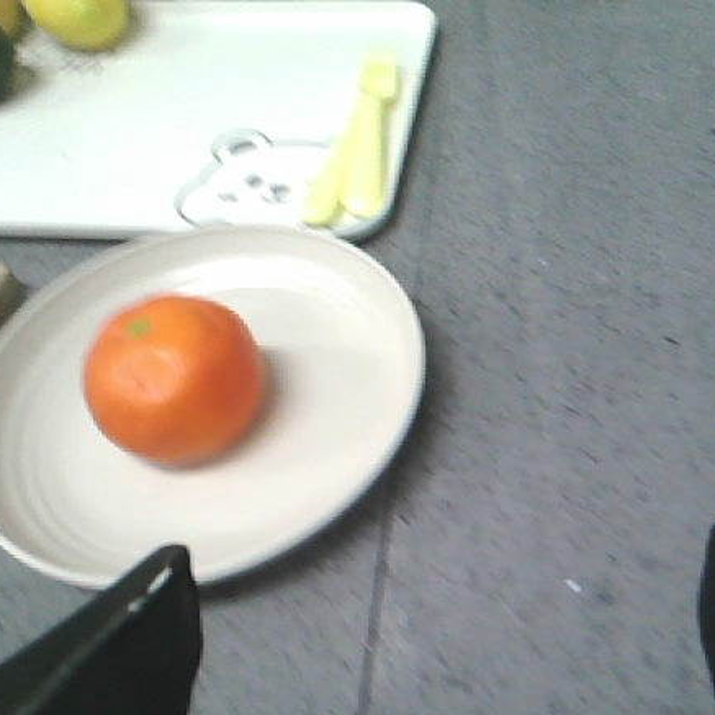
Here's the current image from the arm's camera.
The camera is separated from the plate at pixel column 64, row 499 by 0.335 m.
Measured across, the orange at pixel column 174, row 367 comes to 0.068 m.
